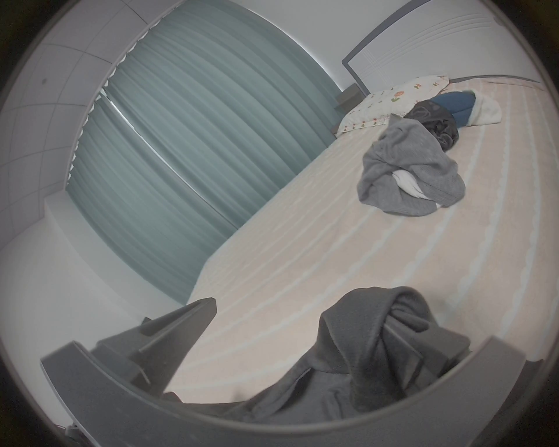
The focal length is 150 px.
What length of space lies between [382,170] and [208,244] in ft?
5.476

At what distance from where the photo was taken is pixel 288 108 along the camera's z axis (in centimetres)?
113.5

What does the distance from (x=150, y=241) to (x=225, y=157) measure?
1.358 meters

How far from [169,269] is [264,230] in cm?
174.6

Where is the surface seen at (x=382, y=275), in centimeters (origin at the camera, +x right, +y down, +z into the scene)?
(15.7, 7.9, 19.5)

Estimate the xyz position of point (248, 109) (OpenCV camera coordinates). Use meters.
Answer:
(-0.268, -0.990, 1.103)

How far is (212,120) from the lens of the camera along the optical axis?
109.9 centimetres

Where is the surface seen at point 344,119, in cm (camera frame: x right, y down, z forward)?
(45.4, -72.5, 86.3)

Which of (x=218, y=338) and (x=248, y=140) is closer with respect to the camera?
(x=218, y=338)

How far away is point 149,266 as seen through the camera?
160.2 cm

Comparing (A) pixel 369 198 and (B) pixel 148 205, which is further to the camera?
(B) pixel 148 205

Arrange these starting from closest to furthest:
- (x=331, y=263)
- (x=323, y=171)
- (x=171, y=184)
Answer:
1. (x=331, y=263)
2. (x=323, y=171)
3. (x=171, y=184)

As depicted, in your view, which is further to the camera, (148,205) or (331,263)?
(148,205)

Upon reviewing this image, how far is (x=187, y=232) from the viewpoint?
1.479 metres

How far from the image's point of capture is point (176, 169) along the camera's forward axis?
1.219 metres

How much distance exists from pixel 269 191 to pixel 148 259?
5.905 feet

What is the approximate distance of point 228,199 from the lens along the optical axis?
1398 mm

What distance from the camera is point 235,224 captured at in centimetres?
150.6

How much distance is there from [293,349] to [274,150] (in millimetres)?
1374

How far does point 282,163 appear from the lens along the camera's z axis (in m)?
1.322

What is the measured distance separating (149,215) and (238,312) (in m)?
1.661

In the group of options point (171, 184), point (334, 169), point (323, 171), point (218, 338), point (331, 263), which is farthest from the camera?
point (171, 184)

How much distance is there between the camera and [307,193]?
652 mm
